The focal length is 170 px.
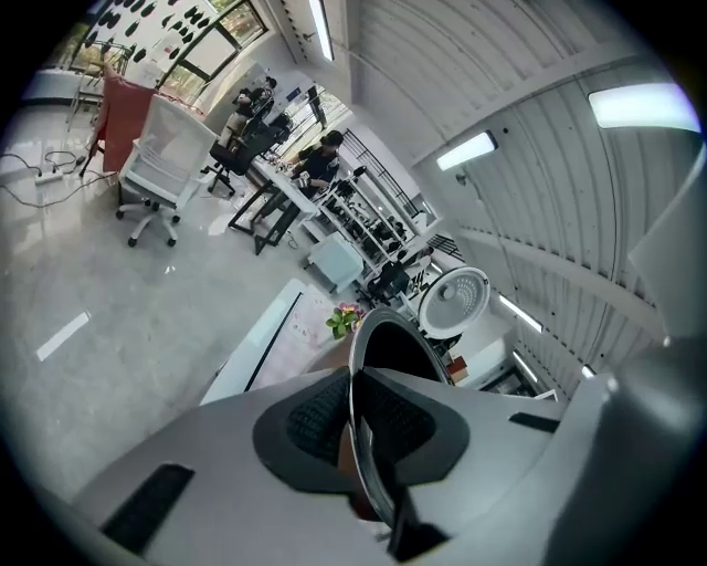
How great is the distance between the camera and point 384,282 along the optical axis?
310.7 cm

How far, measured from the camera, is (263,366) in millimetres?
270

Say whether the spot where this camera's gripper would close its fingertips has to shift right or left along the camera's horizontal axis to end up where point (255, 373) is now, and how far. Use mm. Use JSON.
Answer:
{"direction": "left", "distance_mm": 176}

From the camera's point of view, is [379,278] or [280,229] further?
[379,278]

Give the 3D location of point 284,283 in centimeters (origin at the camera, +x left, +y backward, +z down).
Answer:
(75.9, -179.7, -3.6)

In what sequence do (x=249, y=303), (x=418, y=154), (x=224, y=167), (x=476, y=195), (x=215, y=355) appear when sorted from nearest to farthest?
1. (x=215, y=355)
2. (x=249, y=303)
3. (x=224, y=167)
4. (x=476, y=195)
5. (x=418, y=154)

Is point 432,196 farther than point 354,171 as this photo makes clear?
Yes

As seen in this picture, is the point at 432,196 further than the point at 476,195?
Yes

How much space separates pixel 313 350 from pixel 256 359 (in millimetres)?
152

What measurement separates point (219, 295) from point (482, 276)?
1.533 meters

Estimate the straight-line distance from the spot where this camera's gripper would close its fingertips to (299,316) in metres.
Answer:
0.364

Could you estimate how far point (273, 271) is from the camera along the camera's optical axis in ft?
5.794

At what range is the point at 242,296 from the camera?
1.242m

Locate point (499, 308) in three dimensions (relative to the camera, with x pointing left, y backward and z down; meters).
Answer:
(-4.306, -3.954, 0.650)

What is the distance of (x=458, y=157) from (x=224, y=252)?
2.777 meters

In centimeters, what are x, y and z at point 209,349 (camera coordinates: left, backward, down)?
(85.9, -79.2, 38.0)

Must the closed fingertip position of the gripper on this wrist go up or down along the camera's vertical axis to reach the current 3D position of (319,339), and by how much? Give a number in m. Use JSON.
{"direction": "down", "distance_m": 0.092}

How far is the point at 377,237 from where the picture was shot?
11.857 ft

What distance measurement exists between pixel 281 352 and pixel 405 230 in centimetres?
412.6

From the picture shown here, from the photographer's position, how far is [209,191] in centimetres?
156.3

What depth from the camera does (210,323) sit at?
89.2 cm

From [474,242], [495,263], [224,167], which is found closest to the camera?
[224,167]

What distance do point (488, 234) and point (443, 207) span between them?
1.267 meters

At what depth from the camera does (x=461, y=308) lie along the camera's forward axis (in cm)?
51.1

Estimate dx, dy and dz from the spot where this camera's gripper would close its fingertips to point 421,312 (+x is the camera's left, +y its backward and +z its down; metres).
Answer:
(-0.198, -0.367, 0.023)

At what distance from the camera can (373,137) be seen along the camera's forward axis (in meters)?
5.170

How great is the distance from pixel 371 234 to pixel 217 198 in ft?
9.217
